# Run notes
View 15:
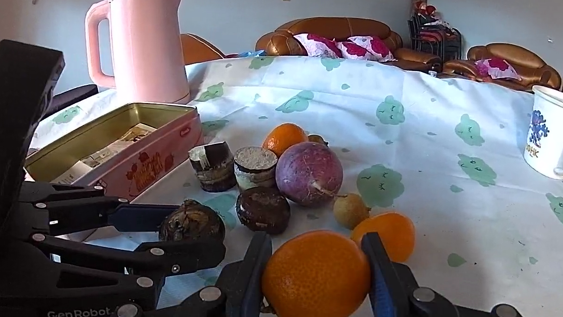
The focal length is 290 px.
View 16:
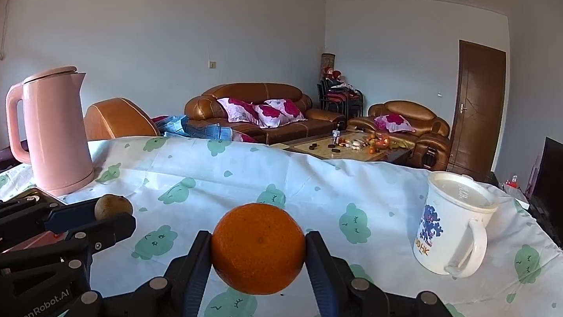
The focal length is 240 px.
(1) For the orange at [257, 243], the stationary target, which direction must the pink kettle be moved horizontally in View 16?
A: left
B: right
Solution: B
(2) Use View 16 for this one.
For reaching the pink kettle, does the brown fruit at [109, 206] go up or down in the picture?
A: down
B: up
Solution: B
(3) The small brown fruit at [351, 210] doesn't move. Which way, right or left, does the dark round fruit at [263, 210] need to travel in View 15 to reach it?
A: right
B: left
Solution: A
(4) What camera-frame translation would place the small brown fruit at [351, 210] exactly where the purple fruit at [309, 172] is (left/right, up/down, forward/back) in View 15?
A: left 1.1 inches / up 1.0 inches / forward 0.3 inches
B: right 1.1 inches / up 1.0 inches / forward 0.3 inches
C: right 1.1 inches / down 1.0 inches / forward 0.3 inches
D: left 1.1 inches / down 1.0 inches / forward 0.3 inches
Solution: A
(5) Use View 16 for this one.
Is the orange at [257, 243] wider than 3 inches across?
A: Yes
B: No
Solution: B
